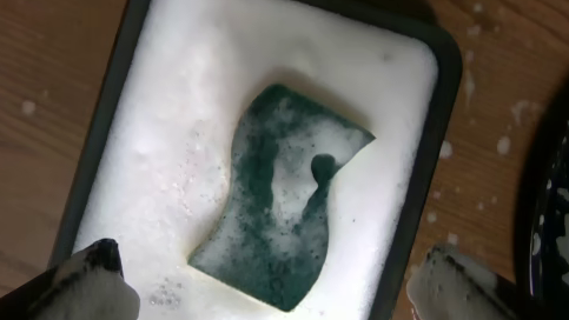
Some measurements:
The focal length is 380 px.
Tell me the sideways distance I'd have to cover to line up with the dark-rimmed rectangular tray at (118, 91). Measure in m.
Left: 0.088 metres.
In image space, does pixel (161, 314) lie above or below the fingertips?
Below.
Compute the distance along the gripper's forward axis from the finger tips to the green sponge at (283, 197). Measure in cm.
10.4 centimetres.
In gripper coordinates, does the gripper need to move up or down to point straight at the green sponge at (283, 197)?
Down.
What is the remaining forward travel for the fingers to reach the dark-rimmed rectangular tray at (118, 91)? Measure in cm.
13.1 centimetres.
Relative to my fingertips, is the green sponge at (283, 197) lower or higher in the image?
Higher.
